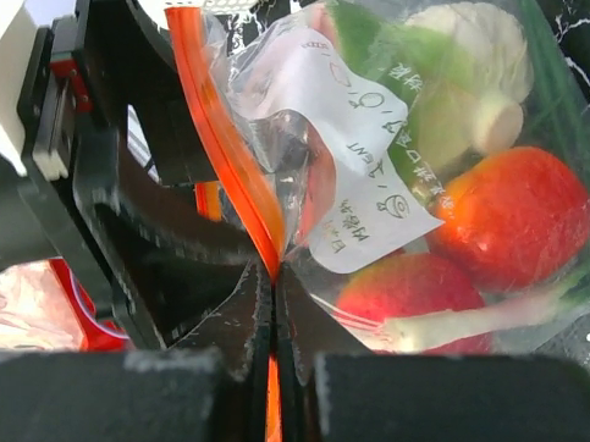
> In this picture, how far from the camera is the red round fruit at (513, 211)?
23.4 cm.
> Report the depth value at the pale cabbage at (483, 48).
25.9 cm.
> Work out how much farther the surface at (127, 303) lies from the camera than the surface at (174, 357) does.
12.5 cm.
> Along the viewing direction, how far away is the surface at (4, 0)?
10.7 cm.
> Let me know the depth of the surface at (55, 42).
14.9 cm.
